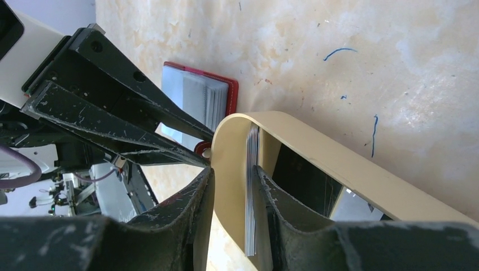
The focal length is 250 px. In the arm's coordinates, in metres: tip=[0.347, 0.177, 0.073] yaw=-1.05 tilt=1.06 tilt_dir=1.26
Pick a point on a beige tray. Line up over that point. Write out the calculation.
Beige tray: pixel (406, 204)
Where the gripper would land: (282, 158)
Error right in the image ≈ 0.085 m
Error up in the image ≈ 0.001 m
Image right, in the arm's axes = (cos(yaw), sin(yaw)) = (cos(-1.05), sin(-1.05)) = (0.498, -0.867)
Image up, in the arm's axes = (-sin(yaw), cos(yaw)) = (0.867, 0.498)
Move = error right × image right + error up × image up = 0.085 × (0.498, -0.867) + 0.001 × (0.867, 0.498) = (0.043, -0.073) m
Target = tip + move = (0.347, 0.177) + (0.043, -0.073) = (0.390, 0.104) m
Length of the move = √(0.043² + (-0.073)²) = 0.085 m
Lined up before moving (within 0.02 m)? 0.085 ≥ 0.02, so no
